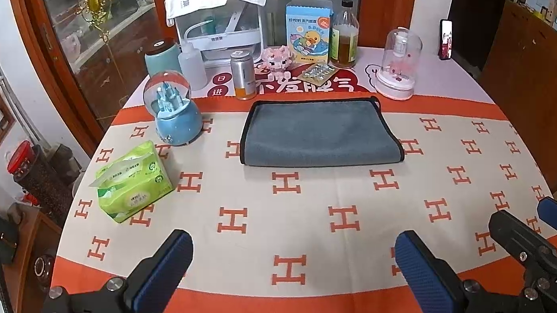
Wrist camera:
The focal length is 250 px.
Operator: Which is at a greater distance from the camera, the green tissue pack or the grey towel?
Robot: The grey towel is deeper.
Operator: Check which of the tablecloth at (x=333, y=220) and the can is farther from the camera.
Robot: My answer is the can.
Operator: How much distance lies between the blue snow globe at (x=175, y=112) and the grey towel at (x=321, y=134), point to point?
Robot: I get 28.6cm.
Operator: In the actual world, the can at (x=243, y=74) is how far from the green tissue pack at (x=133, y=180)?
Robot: 32.3cm
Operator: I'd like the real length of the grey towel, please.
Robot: Estimated 29.6cm.
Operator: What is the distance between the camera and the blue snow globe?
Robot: It's roughly 42.9cm from the lens.
